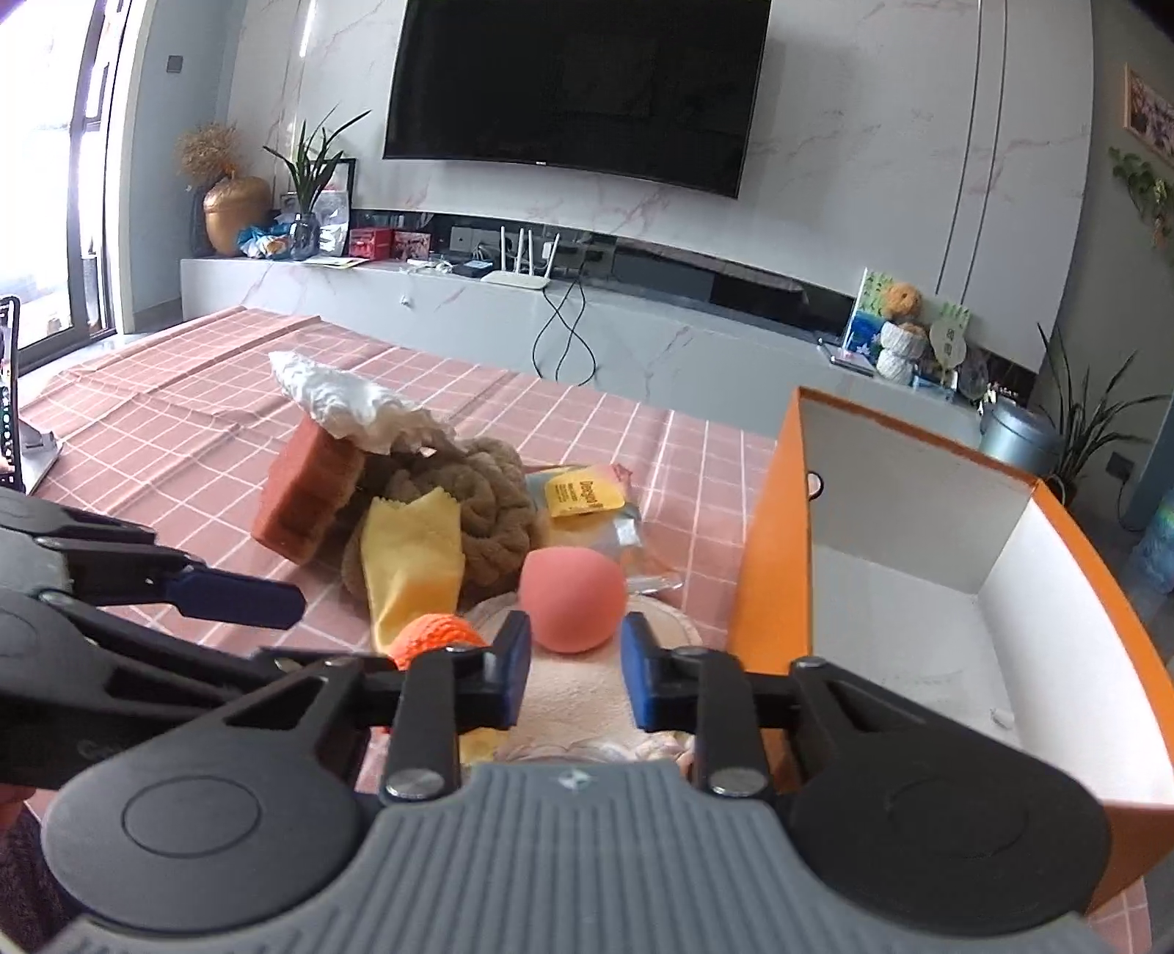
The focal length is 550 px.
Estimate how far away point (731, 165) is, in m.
1.299
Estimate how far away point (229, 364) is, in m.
0.526
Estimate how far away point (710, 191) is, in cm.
135.6
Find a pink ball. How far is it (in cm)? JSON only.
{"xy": [573, 601], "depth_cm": 24.4}
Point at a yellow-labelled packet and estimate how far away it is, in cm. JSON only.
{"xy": [587, 496], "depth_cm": 33.7}
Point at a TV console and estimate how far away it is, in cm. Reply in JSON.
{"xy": [587, 323], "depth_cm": 148.8}
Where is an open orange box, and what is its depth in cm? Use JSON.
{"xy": [917, 558], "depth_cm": 35.9}
